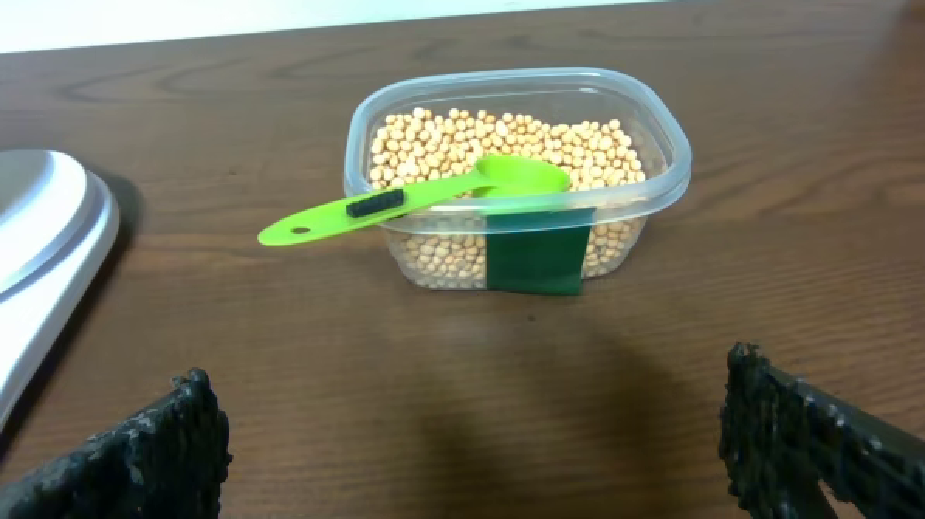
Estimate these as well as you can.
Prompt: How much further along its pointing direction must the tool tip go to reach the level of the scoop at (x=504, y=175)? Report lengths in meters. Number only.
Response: 0.156

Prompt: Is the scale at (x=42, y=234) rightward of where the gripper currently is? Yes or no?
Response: no

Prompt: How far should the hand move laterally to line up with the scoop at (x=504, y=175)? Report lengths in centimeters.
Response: right 2.0

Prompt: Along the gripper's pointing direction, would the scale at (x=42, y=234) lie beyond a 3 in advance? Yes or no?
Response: yes

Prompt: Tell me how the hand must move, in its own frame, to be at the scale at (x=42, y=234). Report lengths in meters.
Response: left 0.220, down 0.036, forward 0.165

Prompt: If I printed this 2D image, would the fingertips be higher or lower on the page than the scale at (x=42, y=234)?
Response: lower

